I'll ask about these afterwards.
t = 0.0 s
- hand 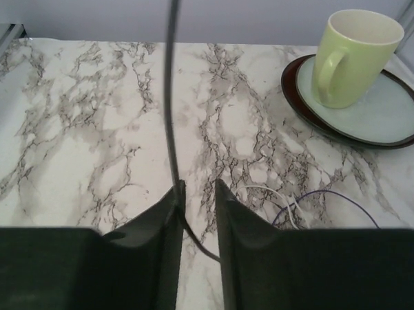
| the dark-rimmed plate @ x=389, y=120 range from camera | 36.4 centimetres. |
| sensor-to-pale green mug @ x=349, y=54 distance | 29.7 centimetres. |
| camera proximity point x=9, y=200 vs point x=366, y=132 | Point x=9, y=200. |
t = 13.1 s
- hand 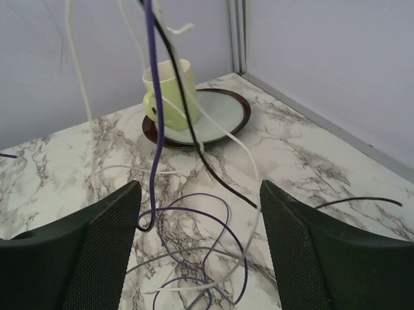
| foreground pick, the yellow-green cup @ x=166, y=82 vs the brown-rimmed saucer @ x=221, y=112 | The yellow-green cup. |
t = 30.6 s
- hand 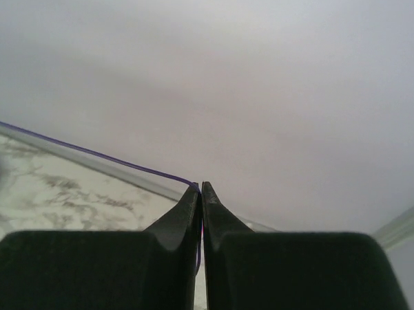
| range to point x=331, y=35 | 41.0 centimetres. |
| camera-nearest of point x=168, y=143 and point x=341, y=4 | Point x=341, y=4. |
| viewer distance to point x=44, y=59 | 58.7 centimetres. |
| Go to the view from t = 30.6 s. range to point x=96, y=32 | 51.4 centimetres. |
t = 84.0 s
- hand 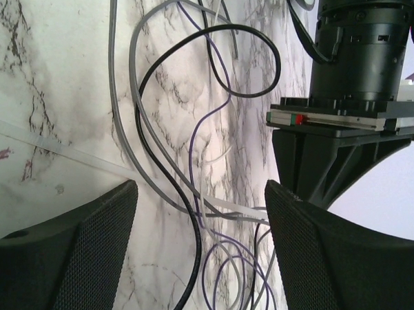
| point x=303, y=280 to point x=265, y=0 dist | 37.1 centimetres. |
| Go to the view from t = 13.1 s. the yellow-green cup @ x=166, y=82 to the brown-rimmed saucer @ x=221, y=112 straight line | 13.3 centimetres. |
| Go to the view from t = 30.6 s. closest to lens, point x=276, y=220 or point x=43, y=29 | Point x=43, y=29. |
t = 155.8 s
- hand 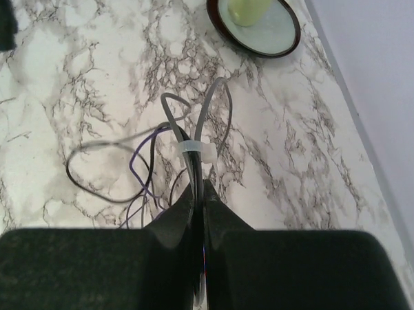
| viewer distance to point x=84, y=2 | 46.0 centimetres. |
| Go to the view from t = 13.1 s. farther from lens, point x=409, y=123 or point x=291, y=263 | Point x=409, y=123. |
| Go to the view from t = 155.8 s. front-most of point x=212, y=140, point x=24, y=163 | Point x=24, y=163. |
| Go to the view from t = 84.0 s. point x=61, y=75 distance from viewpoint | 12.1 centimetres. |
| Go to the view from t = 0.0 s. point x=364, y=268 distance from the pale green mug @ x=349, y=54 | 32.5 centimetres. |
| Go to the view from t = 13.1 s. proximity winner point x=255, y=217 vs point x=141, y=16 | Point x=255, y=217. |
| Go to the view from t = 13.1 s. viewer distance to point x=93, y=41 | 56.8 centimetres. |
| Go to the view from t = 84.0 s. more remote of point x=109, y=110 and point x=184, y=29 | Point x=184, y=29. |
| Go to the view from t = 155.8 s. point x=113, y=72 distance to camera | 42.5 centimetres. |
